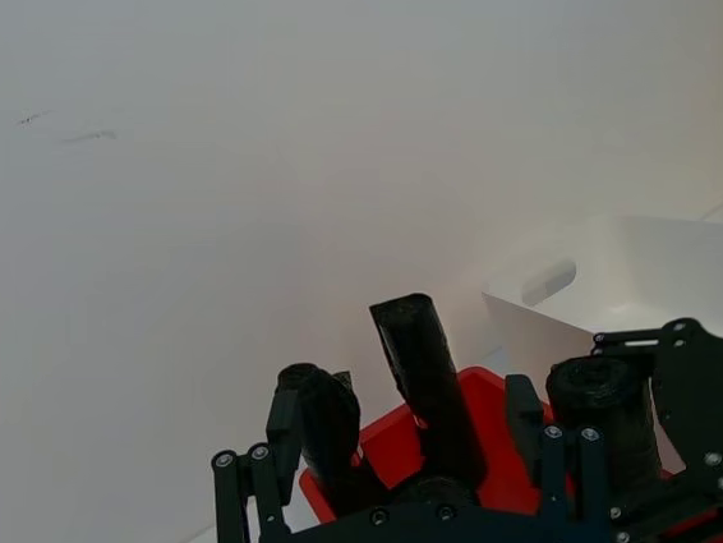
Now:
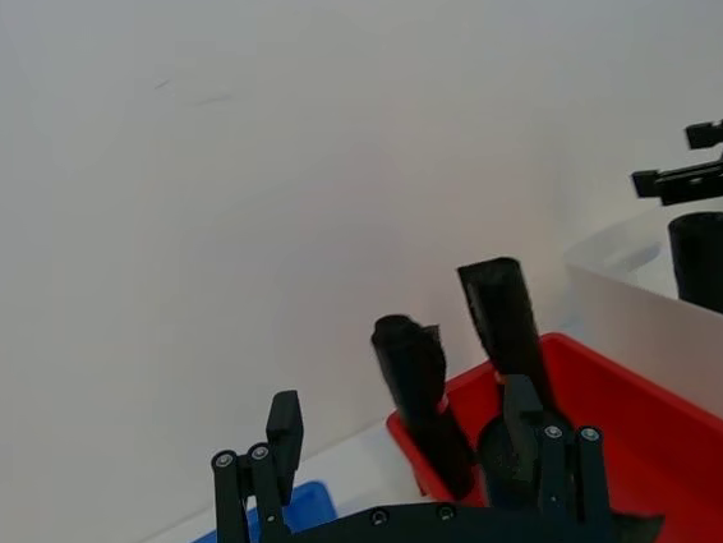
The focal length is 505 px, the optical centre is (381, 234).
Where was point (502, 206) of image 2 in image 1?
[419, 237]
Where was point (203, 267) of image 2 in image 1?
[88, 319]
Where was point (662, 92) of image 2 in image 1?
[569, 120]
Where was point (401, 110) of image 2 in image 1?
[308, 141]
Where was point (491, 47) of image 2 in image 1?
[399, 77]
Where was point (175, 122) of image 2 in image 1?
[50, 158]
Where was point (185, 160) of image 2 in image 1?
[63, 200]
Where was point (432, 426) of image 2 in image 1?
[346, 481]
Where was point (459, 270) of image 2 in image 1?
[370, 308]
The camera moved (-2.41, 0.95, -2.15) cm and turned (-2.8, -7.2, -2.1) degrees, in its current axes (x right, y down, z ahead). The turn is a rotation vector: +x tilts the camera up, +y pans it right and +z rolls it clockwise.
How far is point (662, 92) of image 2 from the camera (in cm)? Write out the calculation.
In image 1: (569, 120)
Lens distortion: small
With the camera's turn undone = (569, 120) rotated by (2.8, 7.2, 2.1) degrees = (653, 95)
Disparity in x = 653 − 662 = -9 px, too small to triangulate
Depth by eye ≈ 57.3 cm
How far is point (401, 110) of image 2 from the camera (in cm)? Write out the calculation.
In image 1: (308, 141)
Lens distortion: small
With the camera's turn undone = (308, 141) rotated by (2.8, 7.2, 2.1) degrees = (375, 115)
Disparity in x = 375 − 401 = -26 px
Pixels from centre = 375 − 381 = -6 px
Depth = (focal length × move right − pixels from centre × move ahead) ÷ disparity = (505 × (-2.41) − (-6) × (-2.15)) ÷ (-26) = (-1217.05 − 12.9) ÷ (-26) = -1229.95 ÷ (-26) = 47.3 cm
